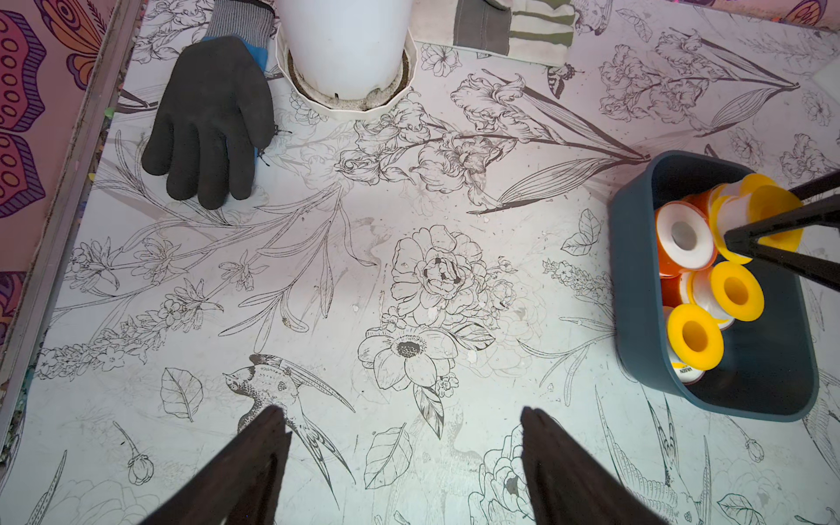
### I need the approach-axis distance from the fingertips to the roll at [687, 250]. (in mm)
214 mm

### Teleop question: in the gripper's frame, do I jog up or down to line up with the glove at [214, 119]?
Up

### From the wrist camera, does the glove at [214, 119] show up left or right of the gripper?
Left

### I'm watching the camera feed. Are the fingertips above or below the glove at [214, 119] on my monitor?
Below

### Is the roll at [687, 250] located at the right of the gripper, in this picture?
Yes

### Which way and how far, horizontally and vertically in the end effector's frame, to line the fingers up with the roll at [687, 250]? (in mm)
Right: 293 mm, then down: 44 mm

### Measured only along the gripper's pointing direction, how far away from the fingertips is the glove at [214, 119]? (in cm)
26.8 cm

